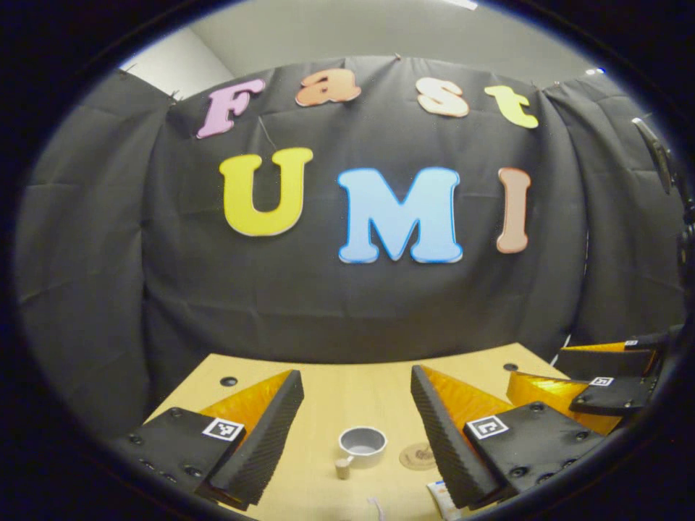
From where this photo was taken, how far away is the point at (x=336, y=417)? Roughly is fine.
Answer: 420 mm
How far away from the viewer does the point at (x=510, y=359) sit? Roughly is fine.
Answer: 561 mm
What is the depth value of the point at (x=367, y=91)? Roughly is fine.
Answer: 635 mm
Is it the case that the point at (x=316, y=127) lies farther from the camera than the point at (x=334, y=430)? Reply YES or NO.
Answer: YES
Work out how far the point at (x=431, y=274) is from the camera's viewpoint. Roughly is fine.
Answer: 651 mm
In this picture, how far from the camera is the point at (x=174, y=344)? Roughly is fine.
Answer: 724 mm
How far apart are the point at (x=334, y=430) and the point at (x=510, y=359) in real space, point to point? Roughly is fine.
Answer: 615 mm
